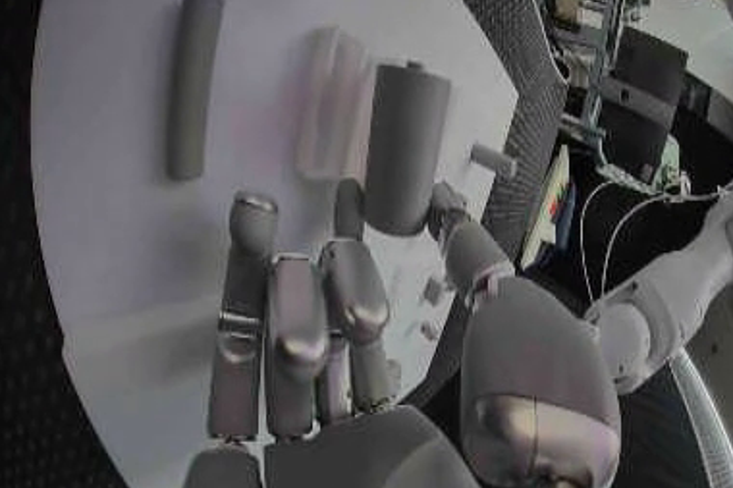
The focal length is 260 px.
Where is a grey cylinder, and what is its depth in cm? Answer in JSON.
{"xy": [409, 105], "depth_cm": 10.1}
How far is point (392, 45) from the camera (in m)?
0.132
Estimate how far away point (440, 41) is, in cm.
15.6
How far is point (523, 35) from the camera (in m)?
0.253
